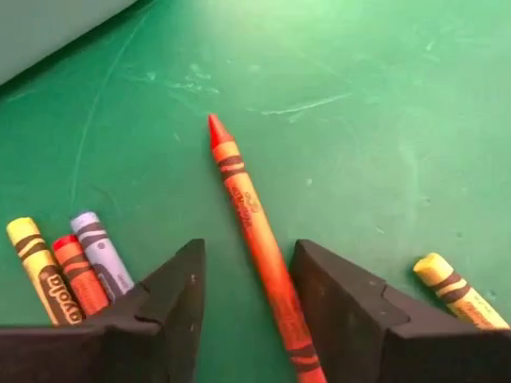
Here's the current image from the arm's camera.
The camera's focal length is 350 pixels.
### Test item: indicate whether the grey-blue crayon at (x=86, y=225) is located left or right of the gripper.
Left.

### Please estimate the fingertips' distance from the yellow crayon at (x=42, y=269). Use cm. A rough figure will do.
7 cm.

